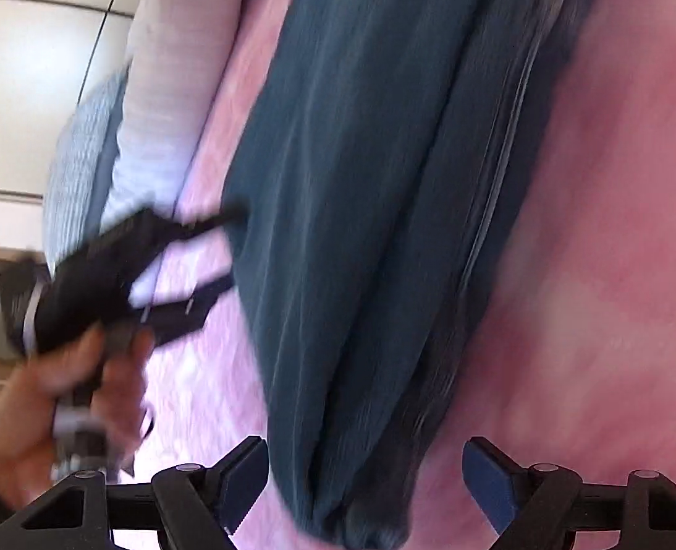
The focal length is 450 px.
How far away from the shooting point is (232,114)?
1.585 feet

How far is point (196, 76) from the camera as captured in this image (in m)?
0.543

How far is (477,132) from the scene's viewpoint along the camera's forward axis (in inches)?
6.15

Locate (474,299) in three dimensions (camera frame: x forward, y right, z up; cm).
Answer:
(18.1, 5.5, -0.9)

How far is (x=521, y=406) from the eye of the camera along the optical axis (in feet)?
0.528

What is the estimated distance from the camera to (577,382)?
0.144m

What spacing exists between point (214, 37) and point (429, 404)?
1.778ft

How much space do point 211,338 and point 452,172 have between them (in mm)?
337

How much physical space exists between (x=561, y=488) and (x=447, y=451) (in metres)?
0.115

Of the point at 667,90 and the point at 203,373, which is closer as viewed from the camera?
the point at 667,90

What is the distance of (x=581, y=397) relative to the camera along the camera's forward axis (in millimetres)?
142

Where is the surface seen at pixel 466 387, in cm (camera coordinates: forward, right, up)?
(18.4, 5.4, -4.6)

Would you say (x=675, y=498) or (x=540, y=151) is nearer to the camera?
(x=675, y=498)

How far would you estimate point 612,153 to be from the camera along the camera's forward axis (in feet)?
0.465

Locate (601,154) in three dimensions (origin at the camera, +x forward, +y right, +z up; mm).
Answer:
(146, 95, 47)

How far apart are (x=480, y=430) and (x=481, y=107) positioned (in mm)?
127

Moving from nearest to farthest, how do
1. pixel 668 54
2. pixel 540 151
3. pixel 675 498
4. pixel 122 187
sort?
pixel 675 498, pixel 668 54, pixel 540 151, pixel 122 187

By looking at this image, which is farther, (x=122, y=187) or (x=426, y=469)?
(x=122, y=187)

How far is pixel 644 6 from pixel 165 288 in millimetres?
591

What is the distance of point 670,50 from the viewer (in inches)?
4.81

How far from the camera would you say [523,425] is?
0.159m

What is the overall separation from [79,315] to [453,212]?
0.211 m

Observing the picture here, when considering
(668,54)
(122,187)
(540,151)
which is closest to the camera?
(668,54)
